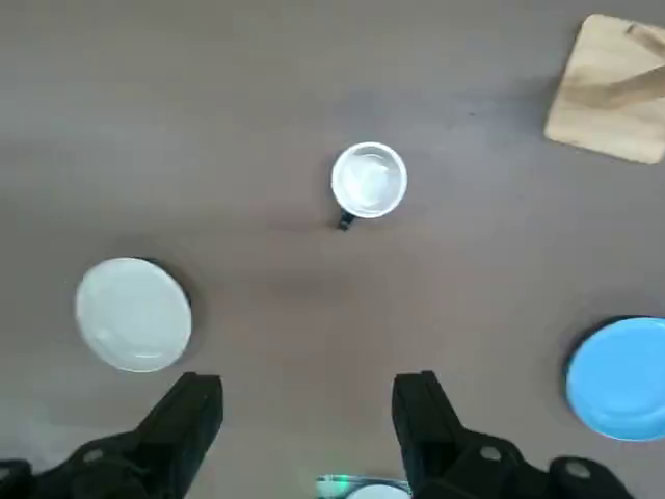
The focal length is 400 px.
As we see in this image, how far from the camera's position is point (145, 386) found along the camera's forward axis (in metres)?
0.707

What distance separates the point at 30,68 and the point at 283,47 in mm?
399

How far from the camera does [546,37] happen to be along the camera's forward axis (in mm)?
534

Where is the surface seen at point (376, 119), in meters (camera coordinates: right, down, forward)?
(0.059, -0.194, 0.578)

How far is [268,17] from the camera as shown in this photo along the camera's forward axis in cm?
56.6

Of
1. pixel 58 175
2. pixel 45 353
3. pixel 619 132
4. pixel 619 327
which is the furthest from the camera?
pixel 45 353

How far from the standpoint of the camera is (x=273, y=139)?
23.58 inches

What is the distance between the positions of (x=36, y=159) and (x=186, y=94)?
27.9 centimetres

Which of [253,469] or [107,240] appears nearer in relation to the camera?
[107,240]

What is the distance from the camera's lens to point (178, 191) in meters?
0.630

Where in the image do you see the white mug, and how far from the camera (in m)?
[370,180], 0.570 m

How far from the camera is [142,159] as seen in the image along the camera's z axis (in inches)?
24.66

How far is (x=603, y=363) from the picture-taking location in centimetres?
60.0

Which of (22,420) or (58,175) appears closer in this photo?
(58,175)

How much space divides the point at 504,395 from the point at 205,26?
72.3cm

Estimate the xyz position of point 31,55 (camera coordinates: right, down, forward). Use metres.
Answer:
(-0.466, -0.304, 0.612)

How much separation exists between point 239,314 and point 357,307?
19.5 centimetres

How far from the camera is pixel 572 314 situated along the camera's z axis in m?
0.601
